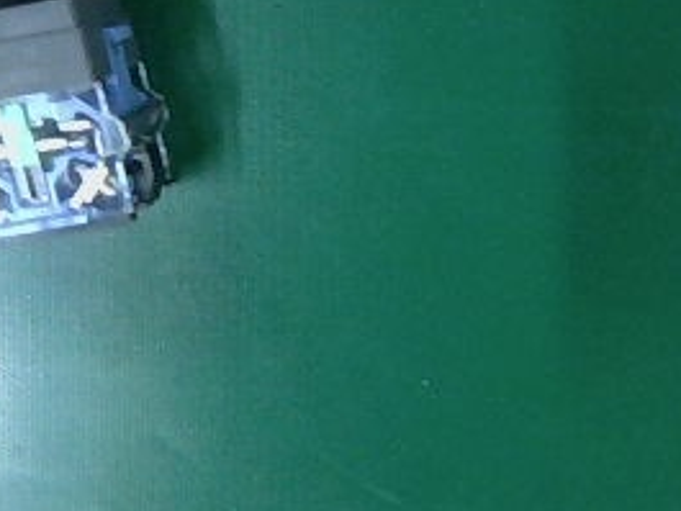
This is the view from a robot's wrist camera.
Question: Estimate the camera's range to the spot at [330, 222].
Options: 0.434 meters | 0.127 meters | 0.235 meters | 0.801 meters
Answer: 0.235 meters

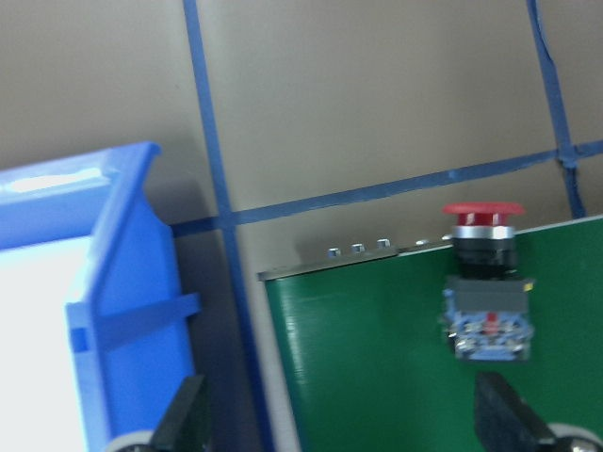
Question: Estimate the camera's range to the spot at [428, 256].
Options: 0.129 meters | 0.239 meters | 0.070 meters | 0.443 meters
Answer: 0.239 meters

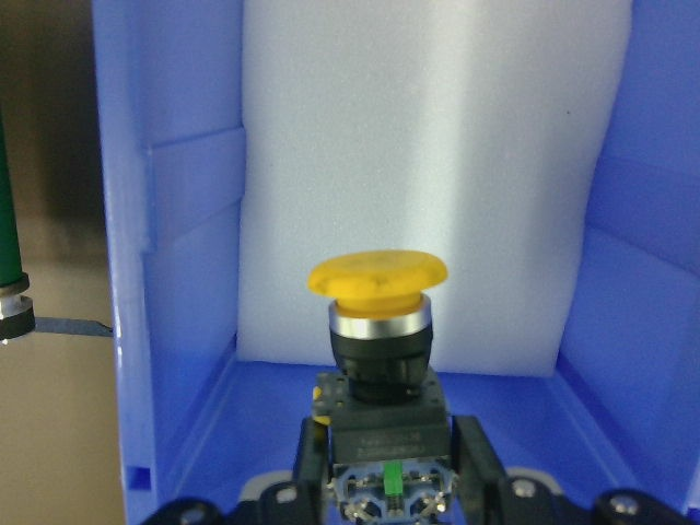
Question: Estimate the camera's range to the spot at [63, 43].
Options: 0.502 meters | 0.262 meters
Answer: 0.262 meters

